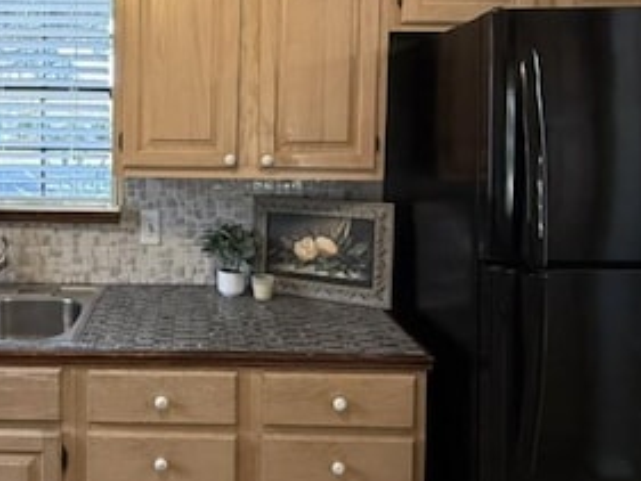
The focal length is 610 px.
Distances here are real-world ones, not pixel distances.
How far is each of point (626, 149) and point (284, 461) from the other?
1119 millimetres

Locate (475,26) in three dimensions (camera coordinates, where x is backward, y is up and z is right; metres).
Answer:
(-1.52, 0.53, 0.36)

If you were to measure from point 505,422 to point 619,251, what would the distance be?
0.46m

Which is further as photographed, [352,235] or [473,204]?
[352,235]

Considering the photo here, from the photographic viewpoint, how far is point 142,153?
1.79 m

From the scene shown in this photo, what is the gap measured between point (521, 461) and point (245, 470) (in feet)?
2.18

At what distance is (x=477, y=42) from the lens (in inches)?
59.4

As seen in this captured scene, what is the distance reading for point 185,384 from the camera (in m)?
1.64

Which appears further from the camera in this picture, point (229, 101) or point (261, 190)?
point (261, 190)

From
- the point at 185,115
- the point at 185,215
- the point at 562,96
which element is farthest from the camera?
the point at 185,215

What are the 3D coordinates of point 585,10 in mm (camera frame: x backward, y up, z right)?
(-1441, 519, 563)

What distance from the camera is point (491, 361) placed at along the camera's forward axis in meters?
1.59

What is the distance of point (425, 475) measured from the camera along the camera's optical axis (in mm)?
1840

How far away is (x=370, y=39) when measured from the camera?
1.87 meters

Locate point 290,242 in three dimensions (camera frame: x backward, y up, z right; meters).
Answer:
(-2.14, 0.00, -0.12)

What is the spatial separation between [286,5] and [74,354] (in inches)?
46.8

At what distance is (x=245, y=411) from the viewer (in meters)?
1.69

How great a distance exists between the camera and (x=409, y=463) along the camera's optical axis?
5.86 ft

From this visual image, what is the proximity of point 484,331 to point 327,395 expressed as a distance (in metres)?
0.43

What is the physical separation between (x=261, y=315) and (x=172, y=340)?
0.35 meters

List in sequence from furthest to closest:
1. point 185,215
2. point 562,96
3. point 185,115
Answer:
point 185,215 > point 185,115 > point 562,96

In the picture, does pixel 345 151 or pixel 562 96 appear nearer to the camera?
pixel 562 96

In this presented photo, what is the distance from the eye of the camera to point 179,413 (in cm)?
165
